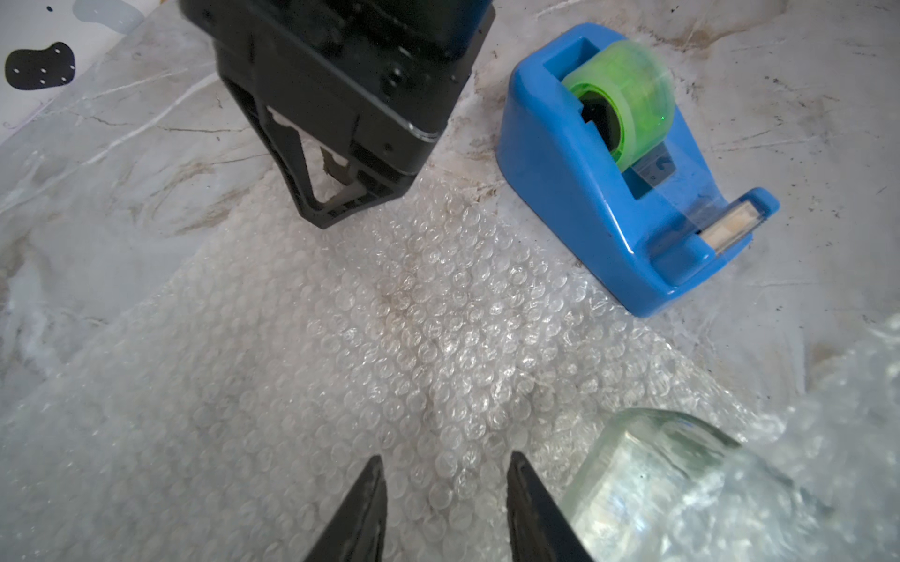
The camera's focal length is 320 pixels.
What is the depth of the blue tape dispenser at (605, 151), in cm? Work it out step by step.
True span: about 11.2 cm
Opposite edges: (521, 62), (717, 271)
Span in pixels = sqrt((717 - 521)^2 + (271 - 62)^2) = 287 px
Depth = focal length * true span / span in pixels = 320 * 11.2 / 287 = 12.5 cm
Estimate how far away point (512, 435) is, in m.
0.139
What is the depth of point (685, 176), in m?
0.130
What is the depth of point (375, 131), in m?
0.085
